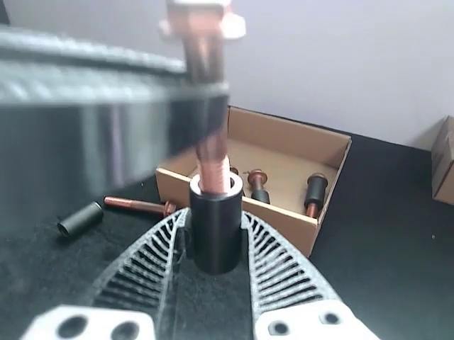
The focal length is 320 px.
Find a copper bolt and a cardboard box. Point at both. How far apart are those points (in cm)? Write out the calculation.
Copper bolt: at (257, 177), depth: about 33.0 cm
Cardboard box: at (443, 145), depth: about 35.7 cm
Difference in the image plane: about 21.1 cm
Depth difference = 35.7 - 33.0 = 2.7 cm
Distance = sqrt(difference in the image plane^2 + depth difference^2) = sqrt(21.1^2 + 2.7^2) = 21.3 cm
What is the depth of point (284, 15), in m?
0.406
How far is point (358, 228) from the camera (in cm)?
30.5
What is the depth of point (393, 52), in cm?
37.9
